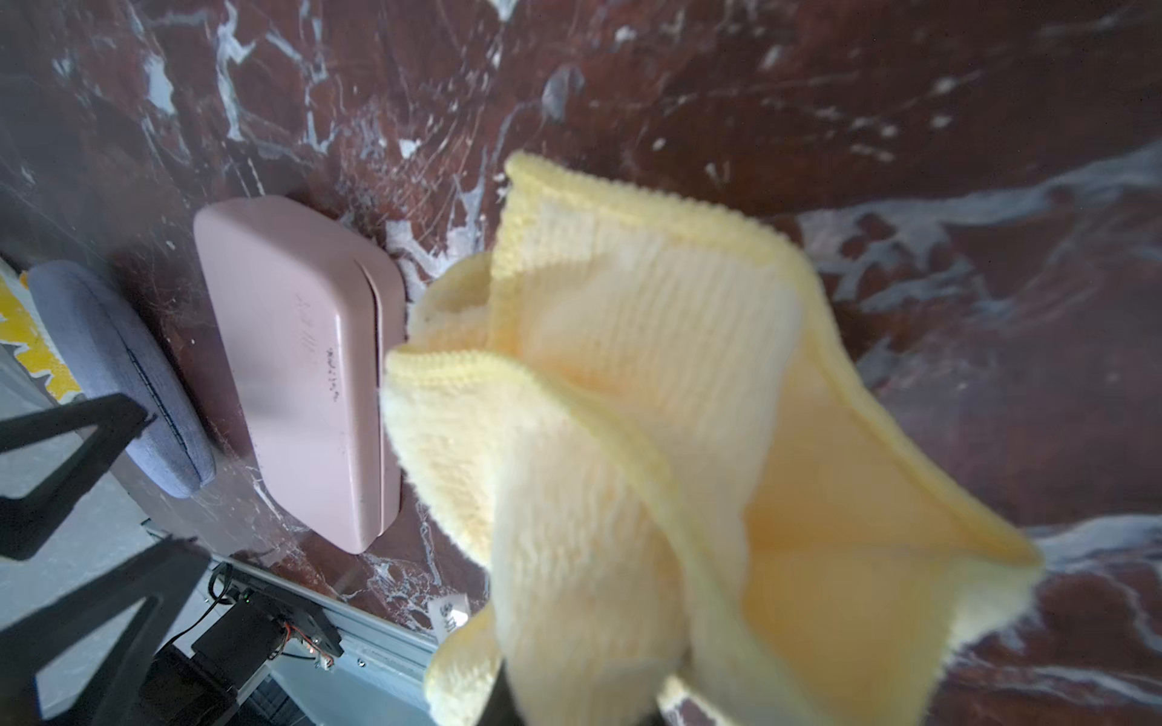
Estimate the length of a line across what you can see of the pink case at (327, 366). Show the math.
Physical span ~ 14.8 cm
Edges: (281, 197), (374, 539)
Span in the image = sqrt((374 - 281)**2 + (539 - 197)**2) = 354 px
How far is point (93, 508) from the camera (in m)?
0.54
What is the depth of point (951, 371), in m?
0.09
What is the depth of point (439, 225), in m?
0.13
